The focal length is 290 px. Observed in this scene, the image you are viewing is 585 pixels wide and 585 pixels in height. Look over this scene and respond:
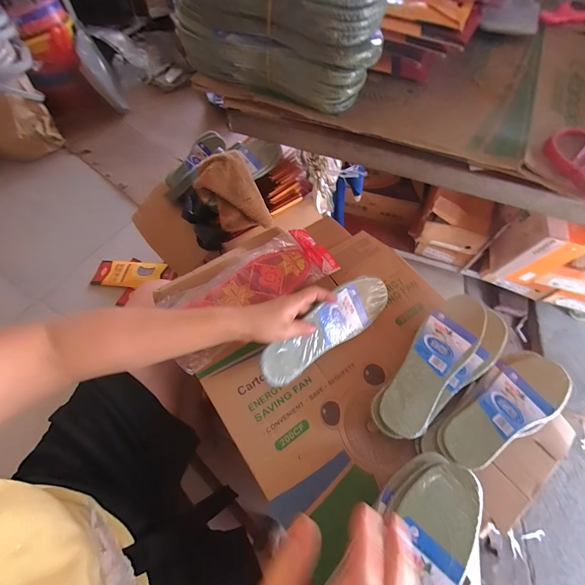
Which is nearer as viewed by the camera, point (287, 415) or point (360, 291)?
point (287, 415)

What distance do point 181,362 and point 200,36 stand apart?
392 millimetres

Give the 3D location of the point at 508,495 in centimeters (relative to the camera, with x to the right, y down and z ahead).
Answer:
(27.8, 26.0, 37.5)

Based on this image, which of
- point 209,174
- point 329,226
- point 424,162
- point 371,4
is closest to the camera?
point 371,4

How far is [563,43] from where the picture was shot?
35.3 centimetres

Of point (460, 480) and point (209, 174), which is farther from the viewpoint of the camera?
point (209, 174)

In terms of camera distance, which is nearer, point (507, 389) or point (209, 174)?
point (507, 389)

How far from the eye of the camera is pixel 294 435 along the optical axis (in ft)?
1.31

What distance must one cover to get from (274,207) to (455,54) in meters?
0.54

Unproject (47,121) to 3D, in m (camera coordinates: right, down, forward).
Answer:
(-0.971, -0.677, 1.156)

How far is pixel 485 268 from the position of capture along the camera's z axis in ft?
3.09

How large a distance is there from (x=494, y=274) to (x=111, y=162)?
5.417 feet

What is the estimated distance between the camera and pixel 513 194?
11.95 inches

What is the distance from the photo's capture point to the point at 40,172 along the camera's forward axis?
1.21 m

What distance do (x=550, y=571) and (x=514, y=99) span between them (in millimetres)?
1122

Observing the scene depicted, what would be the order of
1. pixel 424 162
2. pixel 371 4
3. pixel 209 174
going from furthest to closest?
1. pixel 209 174
2. pixel 424 162
3. pixel 371 4

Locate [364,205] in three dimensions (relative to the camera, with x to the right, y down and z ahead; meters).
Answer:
(0.253, -0.305, 1.021)

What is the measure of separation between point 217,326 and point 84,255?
1112mm

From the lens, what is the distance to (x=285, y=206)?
83.6 centimetres

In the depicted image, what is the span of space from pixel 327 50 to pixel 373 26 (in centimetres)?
4.0

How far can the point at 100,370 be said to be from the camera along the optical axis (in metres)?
0.33

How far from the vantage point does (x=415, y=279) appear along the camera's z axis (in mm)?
538

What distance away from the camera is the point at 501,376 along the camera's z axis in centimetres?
42.1
